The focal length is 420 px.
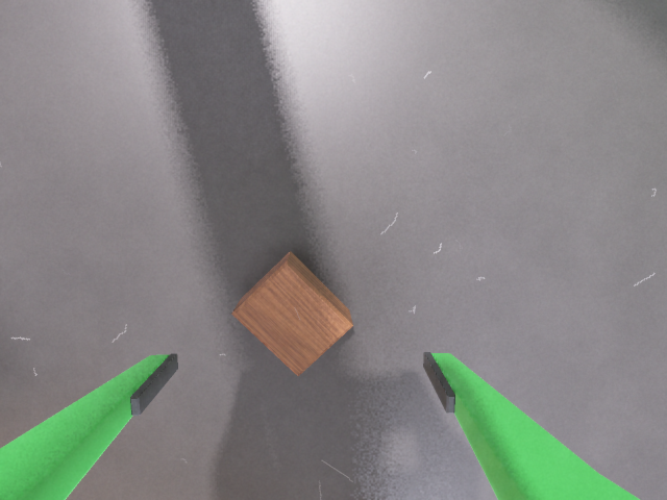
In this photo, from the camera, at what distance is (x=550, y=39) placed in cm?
22.3

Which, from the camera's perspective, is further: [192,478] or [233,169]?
[192,478]

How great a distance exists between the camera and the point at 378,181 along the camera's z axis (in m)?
0.23

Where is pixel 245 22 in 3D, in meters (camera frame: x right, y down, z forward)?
(-0.045, -0.116, 0.215)

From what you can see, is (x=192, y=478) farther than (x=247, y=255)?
Yes

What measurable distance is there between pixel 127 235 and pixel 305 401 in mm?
140

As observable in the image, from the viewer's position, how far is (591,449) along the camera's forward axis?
0.27m

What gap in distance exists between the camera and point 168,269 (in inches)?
9.27

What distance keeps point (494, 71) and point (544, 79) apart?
28mm

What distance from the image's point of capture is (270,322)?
0.21m

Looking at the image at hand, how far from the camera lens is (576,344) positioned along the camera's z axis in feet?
0.83

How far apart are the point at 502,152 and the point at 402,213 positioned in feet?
0.21

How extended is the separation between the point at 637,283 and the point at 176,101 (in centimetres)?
28.0

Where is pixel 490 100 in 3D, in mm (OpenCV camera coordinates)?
(84, -81, 227)

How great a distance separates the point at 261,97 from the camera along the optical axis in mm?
222

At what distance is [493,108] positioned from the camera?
22.8cm

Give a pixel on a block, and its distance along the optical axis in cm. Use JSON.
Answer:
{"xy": [293, 314], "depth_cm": 21.2}
